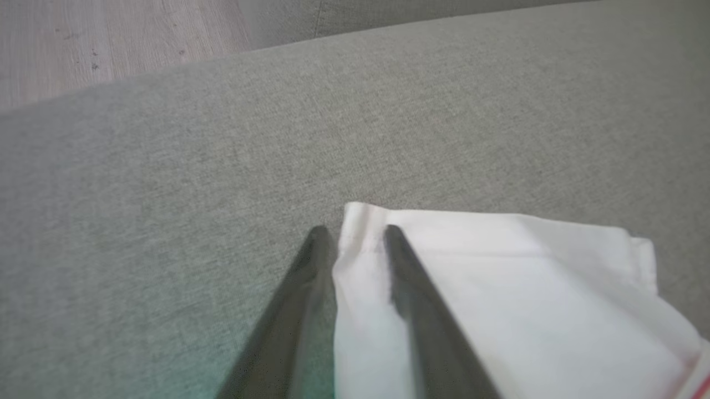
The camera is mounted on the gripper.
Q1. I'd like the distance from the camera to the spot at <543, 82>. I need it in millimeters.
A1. 142 mm.

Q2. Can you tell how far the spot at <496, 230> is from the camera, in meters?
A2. 0.107 m.

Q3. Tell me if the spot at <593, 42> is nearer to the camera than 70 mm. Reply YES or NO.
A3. NO.

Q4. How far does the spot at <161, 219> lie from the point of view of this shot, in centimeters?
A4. 9.8 cm.

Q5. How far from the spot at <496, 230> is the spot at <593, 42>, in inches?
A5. 6.2 in.

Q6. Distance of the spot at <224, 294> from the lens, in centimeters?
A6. 9.2 cm.

